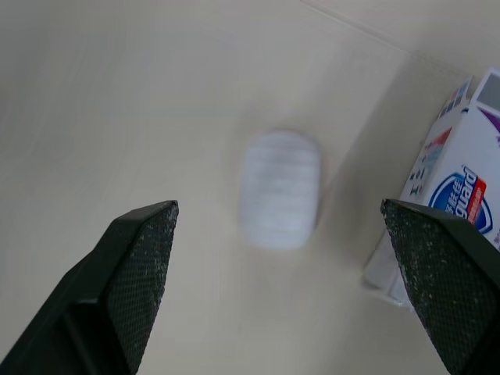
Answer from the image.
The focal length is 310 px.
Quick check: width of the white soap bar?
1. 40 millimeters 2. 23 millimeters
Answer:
1
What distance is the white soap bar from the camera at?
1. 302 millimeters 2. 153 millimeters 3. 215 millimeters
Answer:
2
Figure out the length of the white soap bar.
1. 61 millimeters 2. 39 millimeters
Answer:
1
